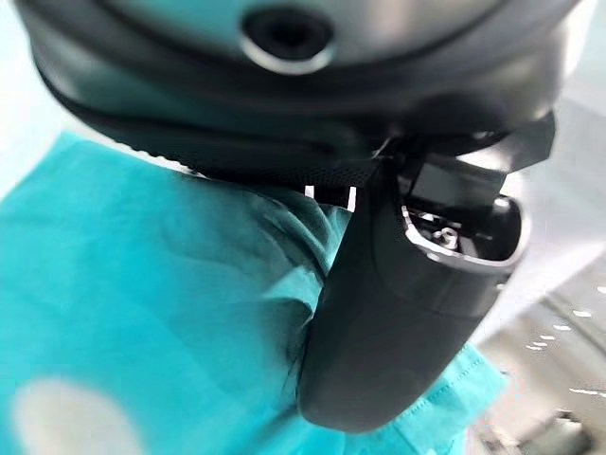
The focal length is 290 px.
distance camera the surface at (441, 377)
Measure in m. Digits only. 0.119
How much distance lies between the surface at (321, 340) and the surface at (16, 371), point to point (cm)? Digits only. 8.5
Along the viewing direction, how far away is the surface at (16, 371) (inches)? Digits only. 3.1
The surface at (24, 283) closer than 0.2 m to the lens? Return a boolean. true
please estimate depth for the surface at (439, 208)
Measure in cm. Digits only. 7.4
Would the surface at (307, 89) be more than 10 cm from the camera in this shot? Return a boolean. false
